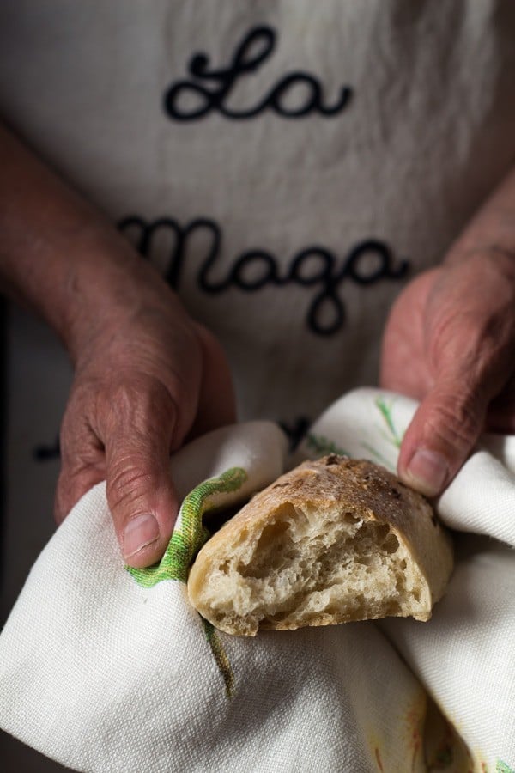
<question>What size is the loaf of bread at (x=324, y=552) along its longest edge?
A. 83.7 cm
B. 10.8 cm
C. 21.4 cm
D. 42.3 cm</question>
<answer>B.</answer>
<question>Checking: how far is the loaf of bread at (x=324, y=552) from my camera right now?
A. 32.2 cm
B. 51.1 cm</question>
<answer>B.</answer>
